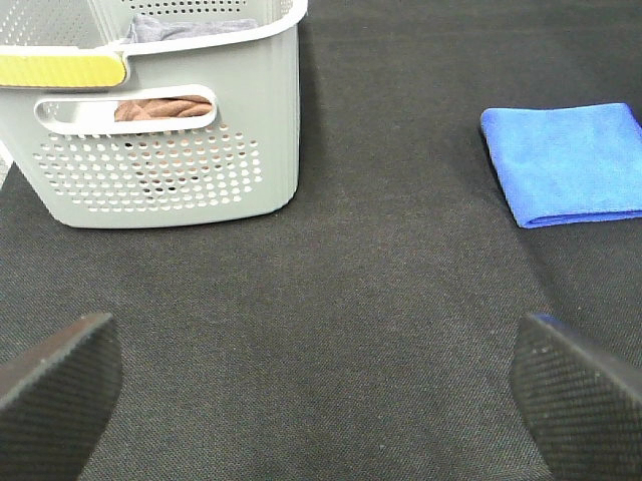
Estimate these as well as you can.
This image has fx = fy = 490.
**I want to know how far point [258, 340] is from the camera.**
15.0 in

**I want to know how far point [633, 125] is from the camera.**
19.9 in

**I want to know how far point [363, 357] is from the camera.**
14.6 in

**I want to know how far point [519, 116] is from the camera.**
20.2 in

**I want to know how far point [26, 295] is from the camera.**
16.2 in

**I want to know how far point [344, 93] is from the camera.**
23.2 in

